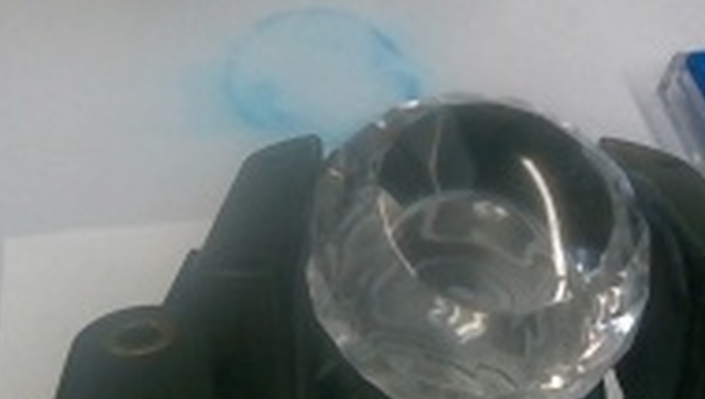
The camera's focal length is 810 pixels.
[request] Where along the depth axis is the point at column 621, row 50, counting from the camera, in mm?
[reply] 216 mm from the camera.
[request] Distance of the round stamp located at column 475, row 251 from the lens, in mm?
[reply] About 71 mm from the camera.
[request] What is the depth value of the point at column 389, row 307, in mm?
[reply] Approximately 69 mm.
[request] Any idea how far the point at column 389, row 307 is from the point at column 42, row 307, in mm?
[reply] approx 118 mm
